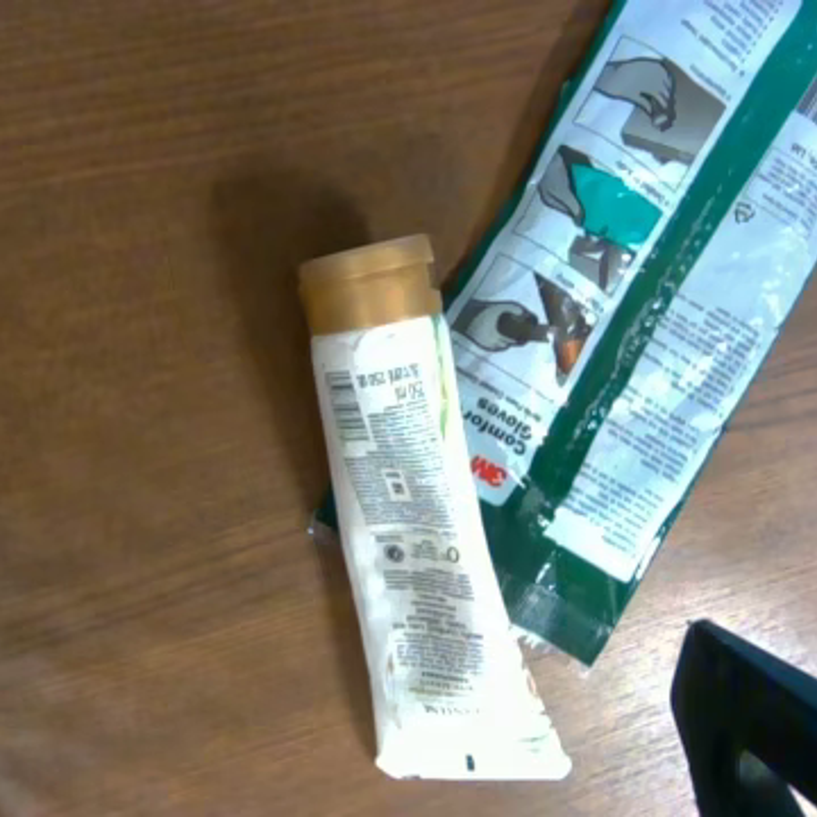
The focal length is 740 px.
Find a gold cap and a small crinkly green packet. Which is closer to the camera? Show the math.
Gold cap: pixel (366, 287), depth ≈ 24.0 cm
Small crinkly green packet: pixel (745, 100), depth ≈ 28.8 cm
Compare the depths: 24.0 < 28.8
Closer: gold cap
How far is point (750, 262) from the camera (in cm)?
30.0
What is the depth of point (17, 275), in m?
0.268
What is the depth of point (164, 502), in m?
0.285
